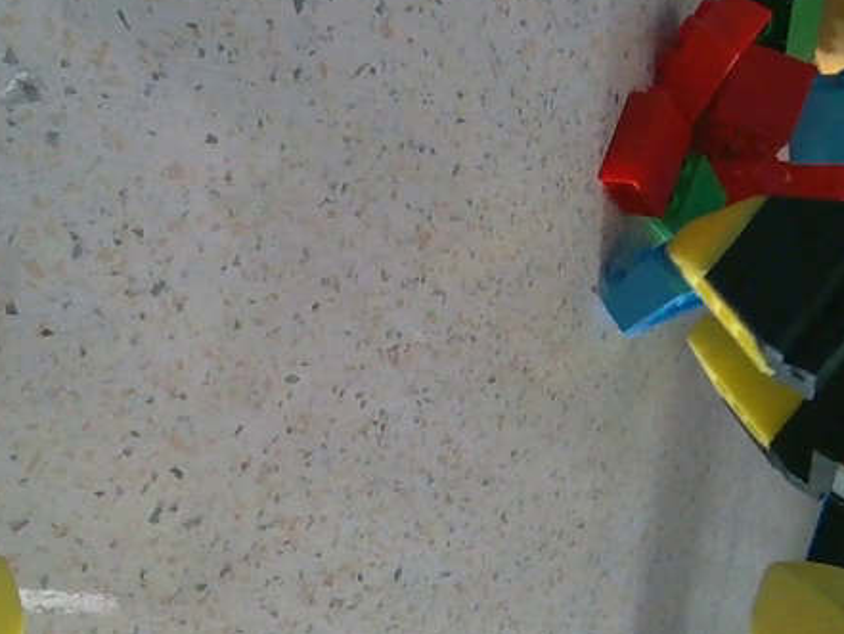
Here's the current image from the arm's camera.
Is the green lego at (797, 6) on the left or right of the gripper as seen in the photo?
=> right
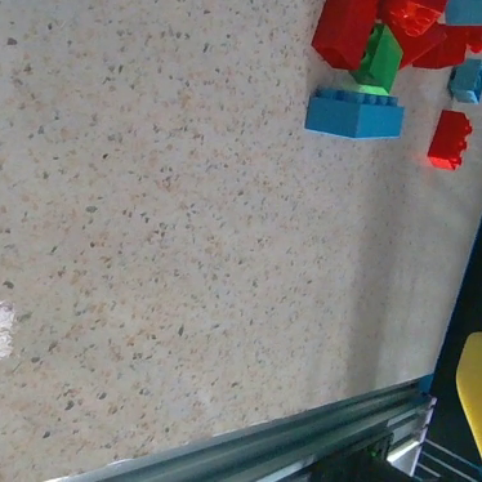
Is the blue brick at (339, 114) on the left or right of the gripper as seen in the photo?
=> right
